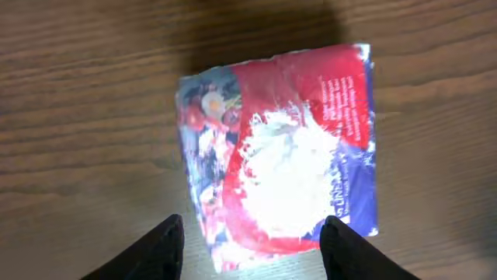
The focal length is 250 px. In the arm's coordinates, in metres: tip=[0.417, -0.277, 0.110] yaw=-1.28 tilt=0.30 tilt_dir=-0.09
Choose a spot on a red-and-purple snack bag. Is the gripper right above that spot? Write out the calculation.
Red-and-purple snack bag: at (276, 113)
Where the gripper would land: (238, 184)
Gap right in the picture ≈ 0.021 m
Gap up in the picture ≈ 0.041 m
Picture right, in the arm's axes = (cos(yaw), sin(yaw)) = (cos(-1.28), sin(-1.28)) = (0.287, -0.958)
Picture up, in the arm's axes = (-sin(yaw), cos(yaw)) = (0.958, 0.287)
Move = gap right × picture right + gap up × picture up = 0.021 × (0.287, -0.958) + 0.041 × (0.958, 0.287) = (0.045, -0.008) m
Target = tip + move = (0.417, -0.277) + (0.045, -0.008) = (0.462, -0.285) m
Distance to move = √(0.045² + (-0.008)²) = 0.046 m
Lined up (within 0.02 m)? 0.046 ≥ 0.02, so no
